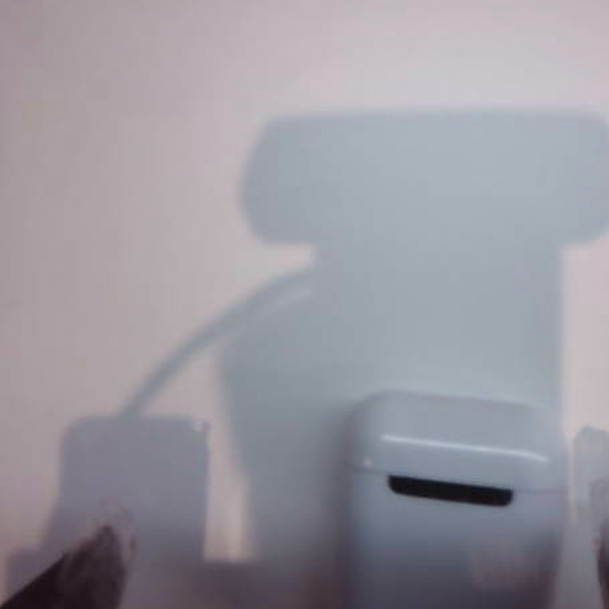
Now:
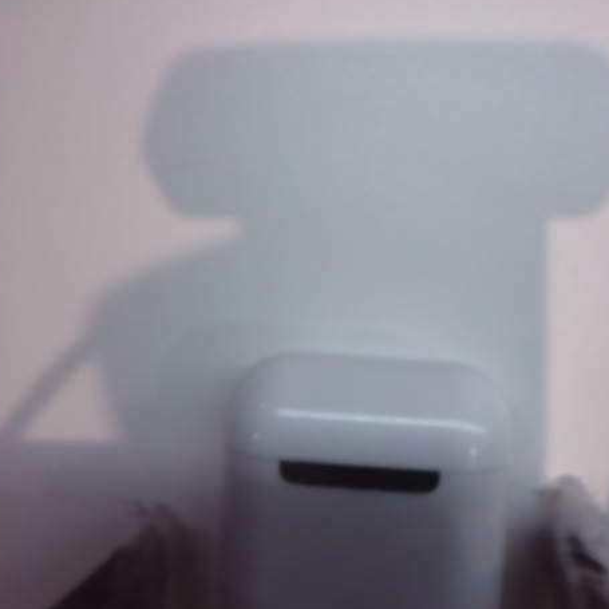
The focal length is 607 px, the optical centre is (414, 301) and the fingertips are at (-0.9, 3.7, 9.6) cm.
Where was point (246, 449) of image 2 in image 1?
[362, 466]
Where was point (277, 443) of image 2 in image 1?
[387, 462]
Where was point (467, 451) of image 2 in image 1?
[533, 474]
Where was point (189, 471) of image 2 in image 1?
[304, 489]
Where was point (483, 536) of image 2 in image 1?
[549, 541]
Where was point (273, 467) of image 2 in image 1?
[384, 481]
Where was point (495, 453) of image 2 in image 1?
[556, 476]
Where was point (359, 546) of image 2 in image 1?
[451, 546]
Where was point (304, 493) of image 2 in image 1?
[409, 502]
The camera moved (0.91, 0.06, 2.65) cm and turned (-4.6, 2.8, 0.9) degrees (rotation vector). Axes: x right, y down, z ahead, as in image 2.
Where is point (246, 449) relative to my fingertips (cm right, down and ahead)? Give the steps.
Same point in image 1: (362, 466)
Lens distortion: small
With the camera's turn undone = (362, 466) rotated by (4.6, -2.8, -0.9) degrees = (335, 416)
Disparity in x = 335 - 246 = 89 px
Pixels from centre = 335 - 414 = -79 px
Depth = (focal length × move right - pixels from centre × move ahead) / disparity = (607 × 0.91 - (-79) × 2.65) / 89 = (552.37 - (-209.35)) / 89 = 761.72 / 89 = 8.6 cm
Right of the camera = (x - centre x) × depth / focal length = (246 - 414) × 8.6 / 607 = -2.4 cm
Down from the camera = (y - centre y) × depth / focal length = (449 - 301) × 8.6 / 607 = 2.1 cm
Offset = (right, down, depth) - fingertips = (-2.4, 2.1, 8.6) - (-0.9, 3.7, 9.6) = (-1.5, -1.6, -1.0) cm
Between the fingers? no
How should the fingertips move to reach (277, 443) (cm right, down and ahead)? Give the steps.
Same point in image 1: (387, 462)
Lens distortion: small
With the camera's turn undone = (387, 462) rotated by (4.6, -2.8, -0.9) degrees = (360, 412)
Disparity in x = 360 - 277 = 83 px
Pixels from centre = 360 - 414 = -54 px
Depth = (focal length × move right - pixels from centre × move ahead) / disparity = (607 × 0.91 - (-54) × 2.65) / 83 = (552.37 - (-143.1)) / 83 = 695.47 / 83 = 8.4 cm
Right of the camera = (x - centre x) × depth / focal length = (277 - 414) × 8.4 / 607 = -1.9 cm
Down from the camera = (y - centre y) × depth / focal length = (443 - 301) × 8.4 / 607 = 2.0 cm
Offset = (right, down, depth) - fingertips = (-1.9, 2.0, 8.4) - (-0.9, 3.7, 9.6) = (-1.0, -1.7, -1.2) cm
Between the fingers? no
